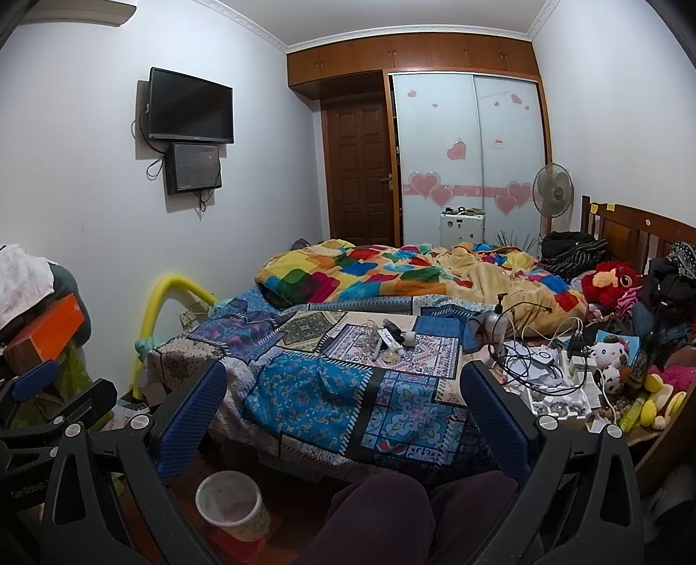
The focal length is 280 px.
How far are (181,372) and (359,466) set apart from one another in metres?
0.49

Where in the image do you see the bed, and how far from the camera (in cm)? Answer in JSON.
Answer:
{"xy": [331, 393], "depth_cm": 54.5}

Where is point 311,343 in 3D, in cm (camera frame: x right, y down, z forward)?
(-9.3, 15.7, 70.3)

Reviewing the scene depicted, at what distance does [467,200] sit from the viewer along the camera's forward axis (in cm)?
220.6

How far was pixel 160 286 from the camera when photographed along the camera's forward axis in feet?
3.81

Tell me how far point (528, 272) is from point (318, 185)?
2.61 m

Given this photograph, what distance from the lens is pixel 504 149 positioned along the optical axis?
1.95 m

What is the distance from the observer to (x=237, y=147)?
5.597ft

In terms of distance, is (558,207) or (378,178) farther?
(378,178)

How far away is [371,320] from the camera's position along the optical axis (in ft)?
2.60

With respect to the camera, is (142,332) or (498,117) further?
(498,117)

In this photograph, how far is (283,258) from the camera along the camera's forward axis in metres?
1.22

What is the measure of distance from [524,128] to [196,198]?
2.66m

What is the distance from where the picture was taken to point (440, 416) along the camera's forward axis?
47.0cm

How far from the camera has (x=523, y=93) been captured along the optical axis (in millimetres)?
1692

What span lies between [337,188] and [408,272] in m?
2.40

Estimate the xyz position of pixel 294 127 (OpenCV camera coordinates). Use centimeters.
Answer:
(-53.5, -157.7, 246.4)

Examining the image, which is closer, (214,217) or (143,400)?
(143,400)
